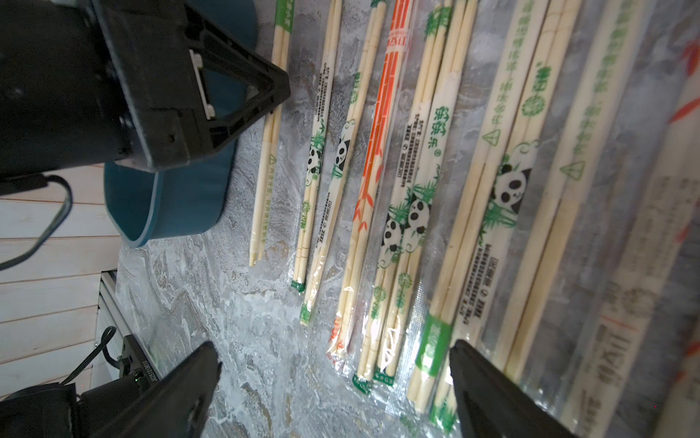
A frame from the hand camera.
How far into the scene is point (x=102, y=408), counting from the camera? Around 11.2in.
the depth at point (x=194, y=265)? Around 11.1in.
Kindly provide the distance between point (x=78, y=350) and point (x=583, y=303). Around 32.1in.
